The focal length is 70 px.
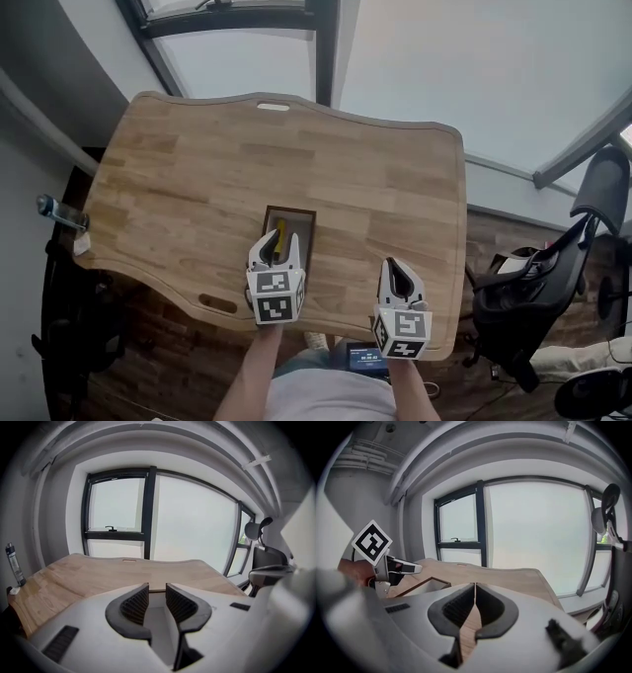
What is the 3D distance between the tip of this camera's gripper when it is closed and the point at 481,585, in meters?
0.017

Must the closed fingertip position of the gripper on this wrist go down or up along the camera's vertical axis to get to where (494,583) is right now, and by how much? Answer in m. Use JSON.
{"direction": "down", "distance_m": 0.165}

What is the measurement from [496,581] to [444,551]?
119.4 cm

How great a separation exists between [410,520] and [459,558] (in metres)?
1.320

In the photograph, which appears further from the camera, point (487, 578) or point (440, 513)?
point (440, 513)

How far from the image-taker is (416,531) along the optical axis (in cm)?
113.0

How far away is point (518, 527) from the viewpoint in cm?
82.7

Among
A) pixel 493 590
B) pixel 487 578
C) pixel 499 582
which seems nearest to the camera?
pixel 493 590

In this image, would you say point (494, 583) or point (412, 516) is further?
point (412, 516)

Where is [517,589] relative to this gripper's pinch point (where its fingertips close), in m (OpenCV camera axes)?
(0.221, 0.170, 0.221)

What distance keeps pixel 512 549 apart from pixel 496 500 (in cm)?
68.5

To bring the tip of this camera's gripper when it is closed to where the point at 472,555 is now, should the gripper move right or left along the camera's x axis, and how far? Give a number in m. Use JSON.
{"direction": "left", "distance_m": 0.055}

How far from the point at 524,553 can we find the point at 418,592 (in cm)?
104.4

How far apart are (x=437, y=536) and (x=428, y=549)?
0.984 feet

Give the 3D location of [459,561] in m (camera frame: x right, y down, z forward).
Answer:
(-0.291, 0.254, 1.250)

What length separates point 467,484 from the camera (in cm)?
90.6

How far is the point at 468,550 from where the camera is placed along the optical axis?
1.133 m

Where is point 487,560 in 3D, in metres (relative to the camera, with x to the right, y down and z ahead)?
(0.155, 0.190, 0.975)

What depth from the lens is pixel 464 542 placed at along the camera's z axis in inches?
43.64

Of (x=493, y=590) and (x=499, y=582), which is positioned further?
(x=499, y=582)

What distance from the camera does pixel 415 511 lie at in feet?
3.618

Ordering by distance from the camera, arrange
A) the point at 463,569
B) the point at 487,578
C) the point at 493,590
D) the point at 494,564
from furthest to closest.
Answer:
1. the point at 494,564
2. the point at 463,569
3. the point at 487,578
4. the point at 493,590

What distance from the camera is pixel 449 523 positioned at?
1239mm

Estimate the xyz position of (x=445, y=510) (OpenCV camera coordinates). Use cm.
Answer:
(-54.7, -65.4, 121.8)

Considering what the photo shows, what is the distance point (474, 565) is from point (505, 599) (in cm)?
64.0

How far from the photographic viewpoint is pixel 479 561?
1.081m

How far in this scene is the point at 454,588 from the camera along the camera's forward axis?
0.289 feet
